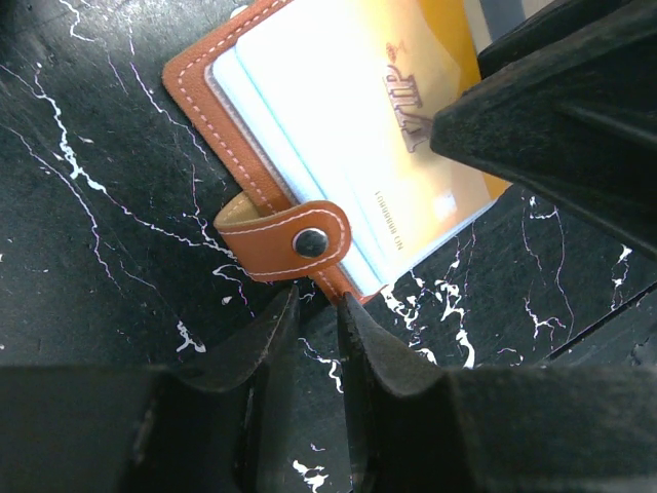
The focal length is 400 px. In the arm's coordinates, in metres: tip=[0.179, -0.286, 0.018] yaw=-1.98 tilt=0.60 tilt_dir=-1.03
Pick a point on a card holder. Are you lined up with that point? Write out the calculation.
Card holder: at (261, 223)
Going straight down, the gripper lands at: (311, 294)
Gap right in the picture ≈ -0.024 m
Gap up in the picture ≈ 0.040 m
Picture right, in the arm's axes = (cos(yaw), sin(yaw)) = (cos(-1.98), sin(-1.98)) = (-0.398, -0.917)
Picture up, in the arm's axes = (-sin(yaw), cos(yaw)) = (0.917, -0.398)
Move = gap right · picture right + gap up · picture up = -0.024 · (-0.398, -0.917) + 0.040 · (0.917, -0.398) = (0.046, 0.006) m
Goal = tip + move = (0.179, -0.286) + (0.046, 0.006) = (0.225, -0.280) m
Distance to move = √(0.046² + 0.006²) = 0.046 m
Lined up (within 0.02 m)? 0.046 ≥ 0.02, so no
